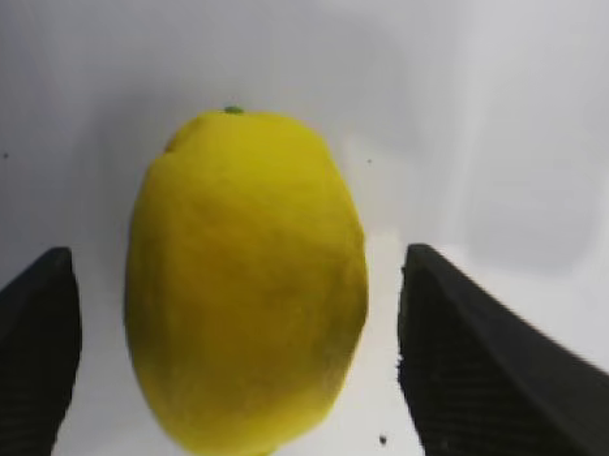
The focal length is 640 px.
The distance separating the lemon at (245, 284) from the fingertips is 0.6 inches.
